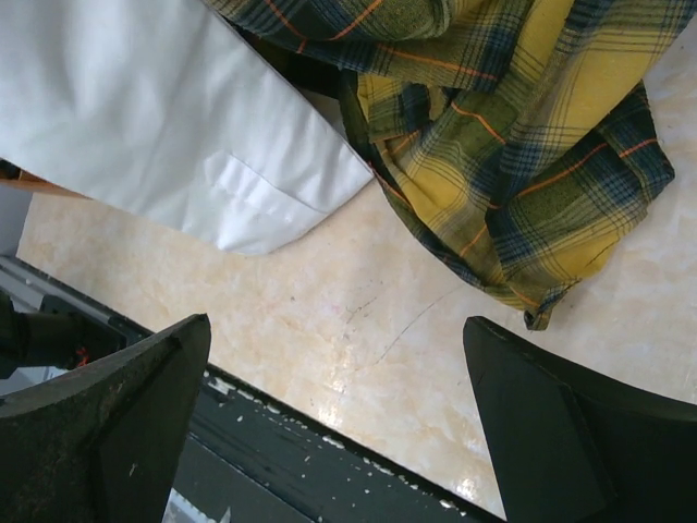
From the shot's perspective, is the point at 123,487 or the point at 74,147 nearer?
the point at 123,487

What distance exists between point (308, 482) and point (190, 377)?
246 mm

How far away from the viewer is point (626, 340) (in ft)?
0.80

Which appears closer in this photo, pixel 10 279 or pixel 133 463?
pixel 133 463

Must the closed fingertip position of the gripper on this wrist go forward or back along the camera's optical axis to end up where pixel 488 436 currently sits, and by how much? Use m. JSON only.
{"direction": "back", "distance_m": 0.023}

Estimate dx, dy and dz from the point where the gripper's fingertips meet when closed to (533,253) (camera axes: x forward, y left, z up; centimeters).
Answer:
(9.1, -10.8, 2.7)

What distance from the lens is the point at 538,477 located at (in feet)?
0.31

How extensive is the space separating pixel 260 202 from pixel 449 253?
0.15m

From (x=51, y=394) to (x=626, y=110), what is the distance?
0.28m

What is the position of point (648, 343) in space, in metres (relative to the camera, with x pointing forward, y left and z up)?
(0.237, -0.169, -0.044)

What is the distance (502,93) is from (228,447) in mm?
356

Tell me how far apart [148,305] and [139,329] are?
3.4cm

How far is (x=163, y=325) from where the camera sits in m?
0.46

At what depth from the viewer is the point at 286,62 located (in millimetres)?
393

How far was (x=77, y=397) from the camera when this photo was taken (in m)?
0.08

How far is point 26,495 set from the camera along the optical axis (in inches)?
2.48

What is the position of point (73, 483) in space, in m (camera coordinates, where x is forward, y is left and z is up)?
(0.073, 0.048, -0.038)

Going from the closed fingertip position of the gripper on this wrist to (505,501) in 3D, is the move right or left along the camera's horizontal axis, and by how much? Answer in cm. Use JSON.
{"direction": "right", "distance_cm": 4.6}

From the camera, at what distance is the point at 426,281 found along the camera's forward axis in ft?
1.01

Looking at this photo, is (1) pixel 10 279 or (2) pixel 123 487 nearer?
(2) pixel 123 487

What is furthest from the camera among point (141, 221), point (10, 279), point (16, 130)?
point (10, 279)

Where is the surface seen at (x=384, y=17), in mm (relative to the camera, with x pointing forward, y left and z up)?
(195, -17, 114)

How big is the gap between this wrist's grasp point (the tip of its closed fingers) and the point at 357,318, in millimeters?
187

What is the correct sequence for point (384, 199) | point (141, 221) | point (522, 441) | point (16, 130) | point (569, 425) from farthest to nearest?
point (141, 221), point (384, 199), point (16, 130), point (522, 441), point (569, 425)

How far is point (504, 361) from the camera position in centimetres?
11.3

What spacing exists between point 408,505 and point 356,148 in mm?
265

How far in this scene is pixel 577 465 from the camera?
0.08m
